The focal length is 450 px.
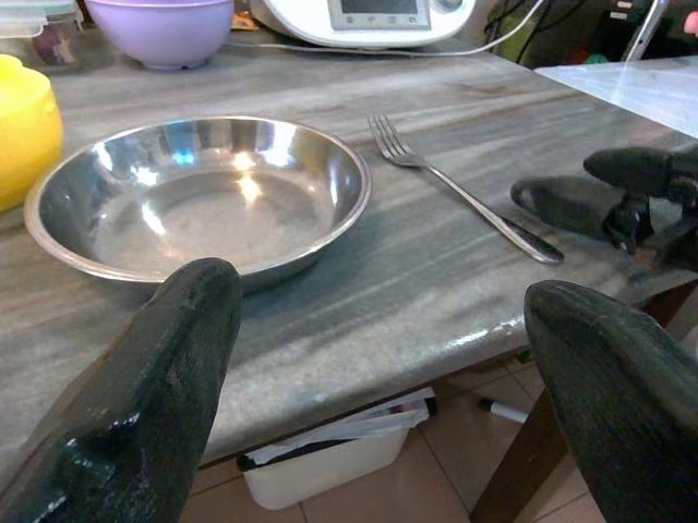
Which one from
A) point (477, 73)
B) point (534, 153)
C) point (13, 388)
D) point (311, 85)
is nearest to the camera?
point (13, 388)

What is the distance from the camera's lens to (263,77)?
0.451 m

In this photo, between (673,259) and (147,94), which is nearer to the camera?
(673,259)

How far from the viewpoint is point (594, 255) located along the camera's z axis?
247 mm

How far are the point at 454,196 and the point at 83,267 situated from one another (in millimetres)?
213

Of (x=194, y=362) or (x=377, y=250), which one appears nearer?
(x=194, y=362)

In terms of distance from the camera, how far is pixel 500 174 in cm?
31.9

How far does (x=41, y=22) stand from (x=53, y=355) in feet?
1.151

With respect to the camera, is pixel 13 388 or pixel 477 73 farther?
pixel 477 73

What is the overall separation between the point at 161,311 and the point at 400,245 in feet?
0.600

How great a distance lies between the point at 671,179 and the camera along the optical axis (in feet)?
0.639

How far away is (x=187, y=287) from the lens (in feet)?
0.263

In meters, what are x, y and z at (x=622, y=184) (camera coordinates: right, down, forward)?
(0.131, -0.036, 0.216)

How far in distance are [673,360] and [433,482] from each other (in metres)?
0.900

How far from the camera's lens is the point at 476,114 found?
0.407 meters

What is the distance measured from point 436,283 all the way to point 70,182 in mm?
194

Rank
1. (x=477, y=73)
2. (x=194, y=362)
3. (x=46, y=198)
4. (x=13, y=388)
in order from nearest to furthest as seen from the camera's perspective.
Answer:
(x=194, y=362), (x=13, y=388), (x=46, y=198), (x=477, y=73)

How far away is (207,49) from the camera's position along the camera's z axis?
0.450 metres

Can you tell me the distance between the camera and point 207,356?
0.259 feet

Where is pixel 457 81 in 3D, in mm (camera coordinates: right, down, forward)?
(112, -195, 485)

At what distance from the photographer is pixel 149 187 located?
25.8 cm

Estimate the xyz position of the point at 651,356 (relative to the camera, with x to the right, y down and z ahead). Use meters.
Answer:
(0.044, 0.015, 0.065)

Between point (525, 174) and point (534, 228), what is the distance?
0.072 meters
